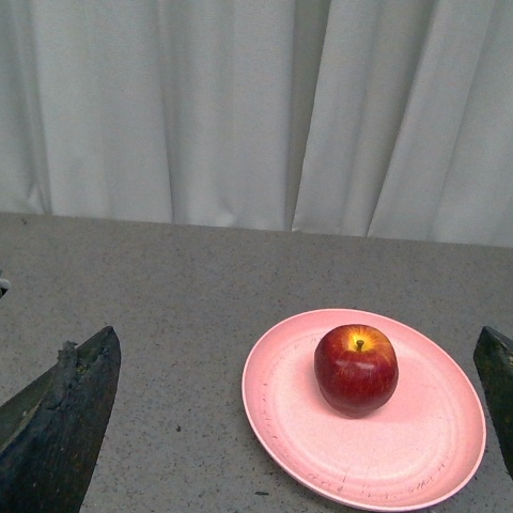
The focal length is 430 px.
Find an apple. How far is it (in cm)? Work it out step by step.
Pixel: (355, 358)
Opposite edges: (347, 325), (365, 414)
Span in pixels = sqrt((365 - 347)**2 + (414 - 325)**2) = 91 px
Physical span ~ 8.2 cm
Depth = focal length * physical span / span in pixels = 430 * 8.2 / 91 = 38.7 cm
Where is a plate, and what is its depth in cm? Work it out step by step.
Pixel: (402, 459)
Opposite edges: (255, 346), (472, 474)
Span in pixels = sqrt((472 - 255)**2 + (474 - 346)**2) = 252 px
Physical span ~ 22.2 cm
Depth = focal length * physical span / span in pixels = 430 * 22.2 / 252 = 37.9 cm
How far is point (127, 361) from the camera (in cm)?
46.0
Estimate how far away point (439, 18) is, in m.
0.523
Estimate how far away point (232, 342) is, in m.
0.493
